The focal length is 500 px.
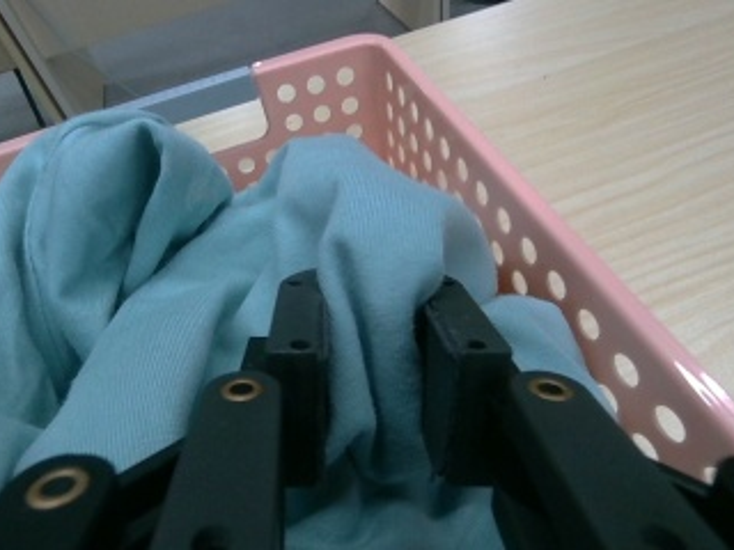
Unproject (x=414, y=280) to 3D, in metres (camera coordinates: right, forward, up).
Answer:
(0.009, 0.095, -0.001)

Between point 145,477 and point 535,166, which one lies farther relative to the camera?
point 535,166

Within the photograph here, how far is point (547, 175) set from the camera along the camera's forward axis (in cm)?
32.0

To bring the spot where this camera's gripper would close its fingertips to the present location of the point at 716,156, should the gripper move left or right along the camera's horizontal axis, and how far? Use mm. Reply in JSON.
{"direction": "right", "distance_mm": 210}

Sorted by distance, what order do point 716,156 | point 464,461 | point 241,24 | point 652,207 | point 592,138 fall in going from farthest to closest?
point 241,24, point 592,138, point 716,156, point 652,207, point 464,461

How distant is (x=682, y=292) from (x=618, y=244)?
0.040 m

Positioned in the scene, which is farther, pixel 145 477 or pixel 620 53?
pixel 620 53

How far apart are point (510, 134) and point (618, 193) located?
0.090 m

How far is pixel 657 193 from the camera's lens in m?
0.299

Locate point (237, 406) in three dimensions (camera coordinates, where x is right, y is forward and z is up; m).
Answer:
(-0.017, 0.065, -0.018)

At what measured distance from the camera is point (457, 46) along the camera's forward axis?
0.477 m

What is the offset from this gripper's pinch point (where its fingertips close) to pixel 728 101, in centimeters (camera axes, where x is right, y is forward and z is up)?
(24.6, 24.7, 12.6)

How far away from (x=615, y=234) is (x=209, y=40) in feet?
4.608

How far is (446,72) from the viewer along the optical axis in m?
0.442

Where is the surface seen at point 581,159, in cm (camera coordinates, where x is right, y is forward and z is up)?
(13.7, 33.0, 7.5)

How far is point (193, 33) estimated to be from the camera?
1.349 meters

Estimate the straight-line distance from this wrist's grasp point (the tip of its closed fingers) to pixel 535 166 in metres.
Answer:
0.253

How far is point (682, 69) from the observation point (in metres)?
0.401

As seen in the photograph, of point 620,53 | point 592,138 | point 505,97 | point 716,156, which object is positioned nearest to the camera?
point 716,156

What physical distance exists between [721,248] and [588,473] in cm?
26.0

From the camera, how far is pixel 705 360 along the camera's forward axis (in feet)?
0.719

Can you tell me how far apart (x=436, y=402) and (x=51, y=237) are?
0.135 meters

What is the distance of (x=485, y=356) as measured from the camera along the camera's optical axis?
77mm

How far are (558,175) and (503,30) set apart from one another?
9.78 inches

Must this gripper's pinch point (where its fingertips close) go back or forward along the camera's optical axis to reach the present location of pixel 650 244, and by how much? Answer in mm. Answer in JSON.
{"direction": "forward", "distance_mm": 158}

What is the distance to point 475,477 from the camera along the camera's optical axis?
83 mm

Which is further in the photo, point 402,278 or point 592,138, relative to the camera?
point 592,138
